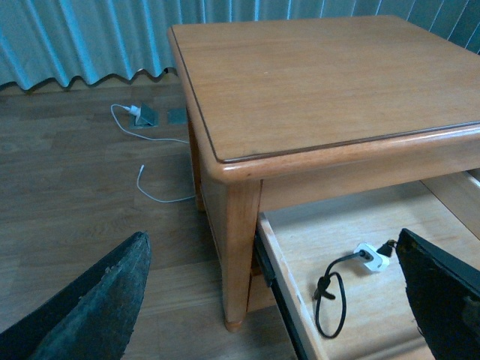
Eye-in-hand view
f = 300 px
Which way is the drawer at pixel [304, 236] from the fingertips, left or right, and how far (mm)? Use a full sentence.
Lining my fingers up with the drawer at pixel [304, 236] takes a sideways move of 90 millimeters right.
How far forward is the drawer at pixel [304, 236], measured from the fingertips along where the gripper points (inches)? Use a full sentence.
Projected onto the approach axis, the distance from the fingertips to the drawer at pixel [304, 236] comes to 10.9 inches.
